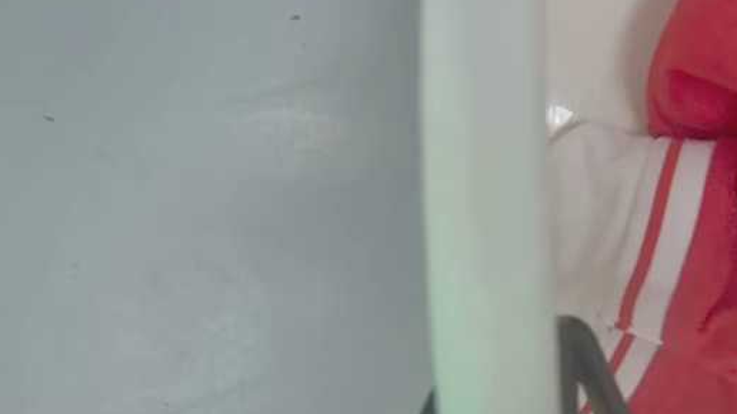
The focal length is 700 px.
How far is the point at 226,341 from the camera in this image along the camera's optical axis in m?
0.261

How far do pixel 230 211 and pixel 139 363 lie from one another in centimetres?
6.3

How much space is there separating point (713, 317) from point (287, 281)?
14.6cm

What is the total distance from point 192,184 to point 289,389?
0.078m

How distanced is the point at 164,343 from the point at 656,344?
0.168m

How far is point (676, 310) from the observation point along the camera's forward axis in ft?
0.596

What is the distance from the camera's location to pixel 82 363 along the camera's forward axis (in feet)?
0.867

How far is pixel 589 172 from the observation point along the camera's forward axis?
214 millimetres

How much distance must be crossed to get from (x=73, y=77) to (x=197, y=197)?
5.1cm

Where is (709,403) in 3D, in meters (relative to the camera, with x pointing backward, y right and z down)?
(-0.182, 0.096, 0.056)

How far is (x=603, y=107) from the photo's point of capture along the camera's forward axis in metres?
0.225

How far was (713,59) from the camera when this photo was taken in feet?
0.601

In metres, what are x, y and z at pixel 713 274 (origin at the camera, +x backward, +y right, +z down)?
(-0.176, 0.093, 0.017)

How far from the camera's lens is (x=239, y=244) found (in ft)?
0.841

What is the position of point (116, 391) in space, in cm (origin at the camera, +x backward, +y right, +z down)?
(-26.5, -8.6, 6.5)

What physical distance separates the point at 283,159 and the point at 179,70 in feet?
0.135

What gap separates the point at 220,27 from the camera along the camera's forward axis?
247mm

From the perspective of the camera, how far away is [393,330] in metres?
0.257
